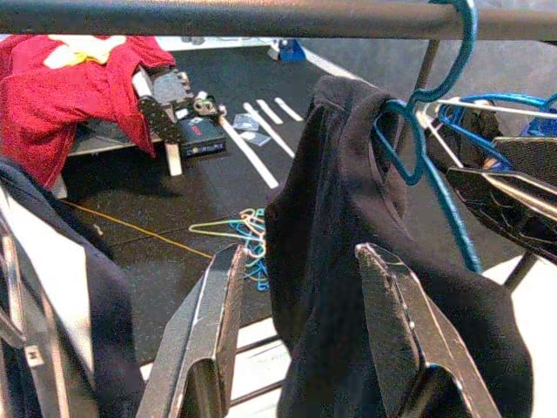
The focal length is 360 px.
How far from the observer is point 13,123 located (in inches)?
40.88

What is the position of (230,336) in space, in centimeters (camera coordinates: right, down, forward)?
(-1.2, 2.8, 7.8)

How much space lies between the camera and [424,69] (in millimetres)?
620

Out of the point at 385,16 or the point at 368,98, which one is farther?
the point at 368,98

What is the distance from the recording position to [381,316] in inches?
3.45

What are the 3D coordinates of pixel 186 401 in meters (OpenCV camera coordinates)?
(-0.018, 0.035, 0.064)

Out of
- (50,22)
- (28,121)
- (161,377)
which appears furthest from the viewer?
(28,121)

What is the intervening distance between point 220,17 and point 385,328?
0.128 meters

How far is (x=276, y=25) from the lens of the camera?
0.495 feet

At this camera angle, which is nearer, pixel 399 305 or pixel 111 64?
pixel 399 305

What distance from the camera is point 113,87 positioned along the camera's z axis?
44.41 inches

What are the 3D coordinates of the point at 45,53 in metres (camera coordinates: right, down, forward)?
(-0.807, -0.517, 1.191)

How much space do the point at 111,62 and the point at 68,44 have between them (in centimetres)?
18.4

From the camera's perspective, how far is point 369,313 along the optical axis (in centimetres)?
9.8

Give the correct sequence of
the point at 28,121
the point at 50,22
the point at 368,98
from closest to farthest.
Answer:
the point at 50,22 < the point at 368,98 < the point at 28,121

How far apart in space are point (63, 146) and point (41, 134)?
0.214 ft

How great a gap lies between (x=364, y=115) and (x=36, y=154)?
1169 mm

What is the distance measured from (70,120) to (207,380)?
48.07 inches

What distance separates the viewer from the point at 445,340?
2.81 inches

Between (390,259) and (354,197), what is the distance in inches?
4.04

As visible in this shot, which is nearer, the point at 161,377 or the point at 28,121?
the point at 161,377

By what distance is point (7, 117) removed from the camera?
104.7cm

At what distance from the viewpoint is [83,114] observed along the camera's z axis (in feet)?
3.559
